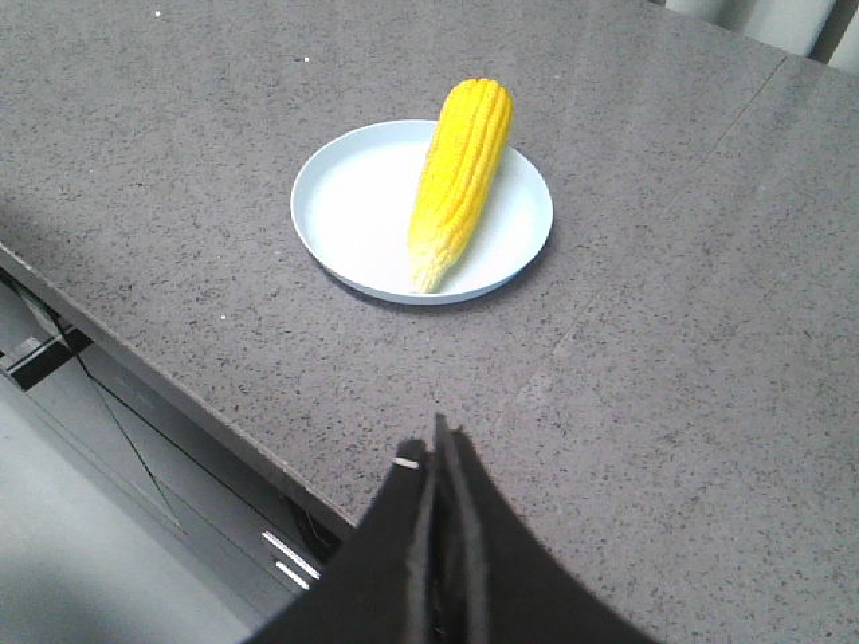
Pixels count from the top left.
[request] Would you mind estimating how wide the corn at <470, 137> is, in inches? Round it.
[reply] about 2 inches
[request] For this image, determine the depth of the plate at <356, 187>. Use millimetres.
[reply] about 496 millimetres
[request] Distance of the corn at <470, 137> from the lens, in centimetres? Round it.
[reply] about 46 centimetres
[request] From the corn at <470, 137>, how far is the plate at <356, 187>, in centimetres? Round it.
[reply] about 10 centimetres
